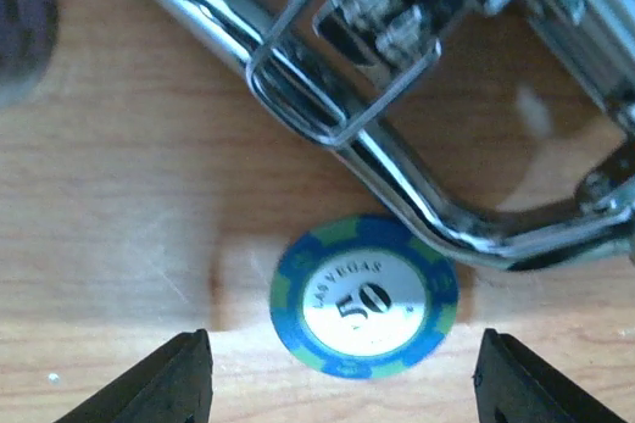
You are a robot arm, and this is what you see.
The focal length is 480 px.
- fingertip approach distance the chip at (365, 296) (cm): 0.9
